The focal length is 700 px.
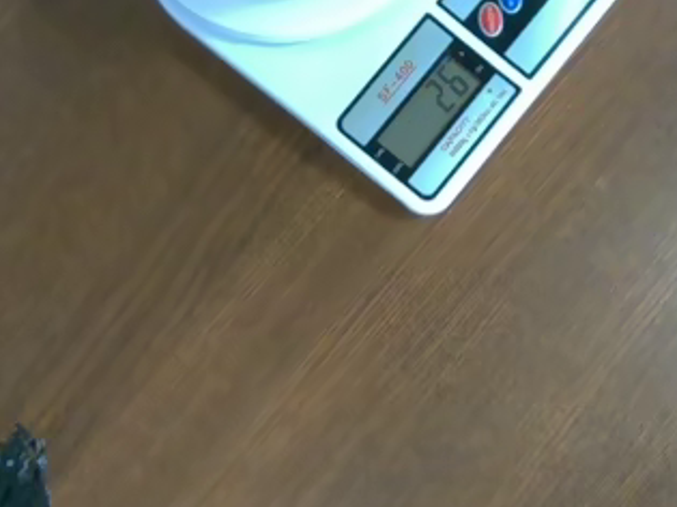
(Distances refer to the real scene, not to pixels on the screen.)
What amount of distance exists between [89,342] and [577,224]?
0.773 feet

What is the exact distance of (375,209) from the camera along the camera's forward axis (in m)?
0.330

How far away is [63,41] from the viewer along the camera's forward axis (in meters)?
0.357

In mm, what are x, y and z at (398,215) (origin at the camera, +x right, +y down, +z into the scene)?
(29, -18, 328)

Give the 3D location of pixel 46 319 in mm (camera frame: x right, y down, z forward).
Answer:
(-139, 31, 340)

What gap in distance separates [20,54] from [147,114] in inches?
2.94

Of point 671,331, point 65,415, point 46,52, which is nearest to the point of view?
point 671,331

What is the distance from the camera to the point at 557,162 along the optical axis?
12.72 inches

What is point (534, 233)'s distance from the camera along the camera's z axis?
0.321 meters

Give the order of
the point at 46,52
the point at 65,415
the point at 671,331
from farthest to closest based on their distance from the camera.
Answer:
the point at 46,52 > the point at 65,415 > the point at 671,331

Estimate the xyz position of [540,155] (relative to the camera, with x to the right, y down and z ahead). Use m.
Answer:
(0.096, -0.046, 0.324)

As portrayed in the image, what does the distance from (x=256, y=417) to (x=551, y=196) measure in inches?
6.72

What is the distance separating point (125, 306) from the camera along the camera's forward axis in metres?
0.337

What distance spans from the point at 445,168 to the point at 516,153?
0.040 m

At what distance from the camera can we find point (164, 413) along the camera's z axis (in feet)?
1.079

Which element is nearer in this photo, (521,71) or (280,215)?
(521,71)

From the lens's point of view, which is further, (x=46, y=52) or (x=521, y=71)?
(x=46, y=52)

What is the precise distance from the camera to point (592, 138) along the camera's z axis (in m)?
0.323

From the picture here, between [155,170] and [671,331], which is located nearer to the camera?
[671,331]

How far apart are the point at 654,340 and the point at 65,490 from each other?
279 millimetres

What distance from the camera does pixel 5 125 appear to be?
355 mm

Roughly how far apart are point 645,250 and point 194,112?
0.737 ft

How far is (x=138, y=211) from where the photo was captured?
1.122 feet
